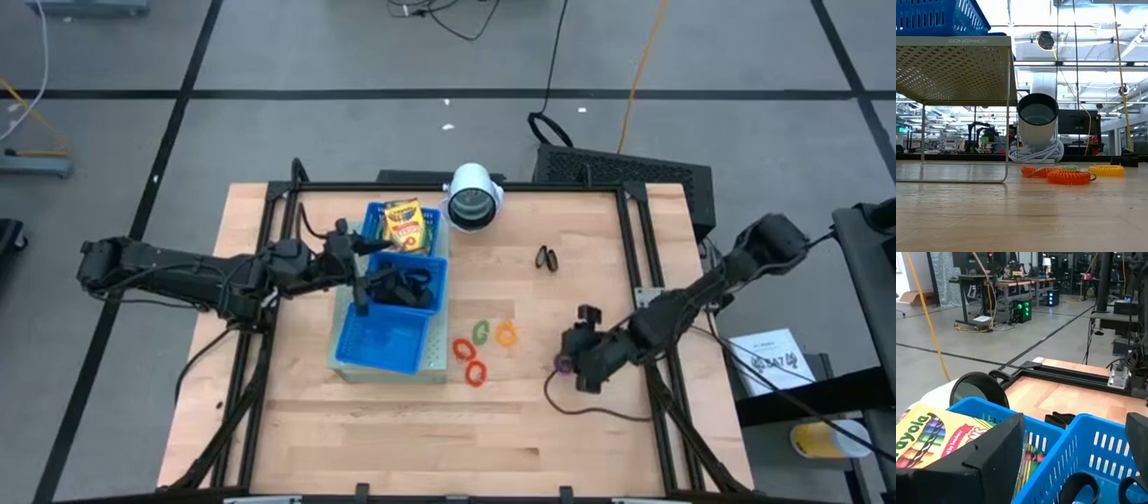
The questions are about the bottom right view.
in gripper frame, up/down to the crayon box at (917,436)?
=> down: 4.2 centimetres
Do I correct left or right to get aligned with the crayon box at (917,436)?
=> left
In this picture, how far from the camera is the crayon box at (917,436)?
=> 16.8 centimetres
